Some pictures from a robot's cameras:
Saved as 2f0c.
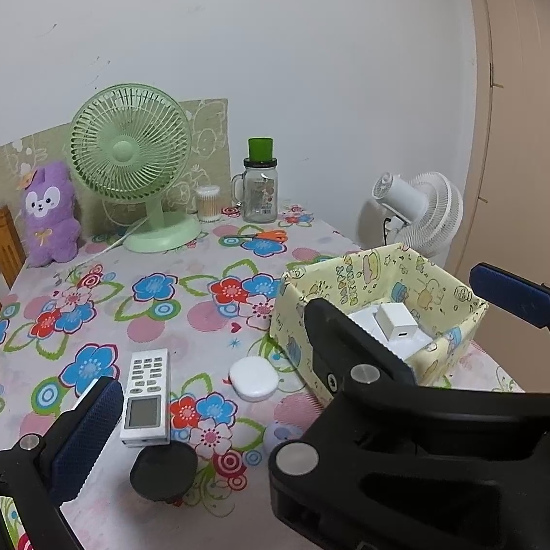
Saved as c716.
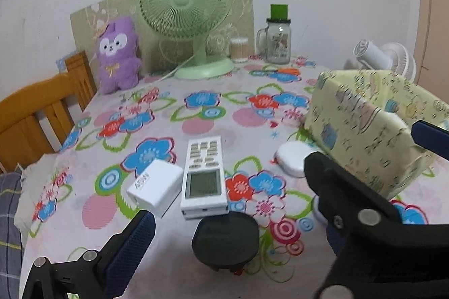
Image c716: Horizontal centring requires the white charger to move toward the right.
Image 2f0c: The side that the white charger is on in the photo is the right.
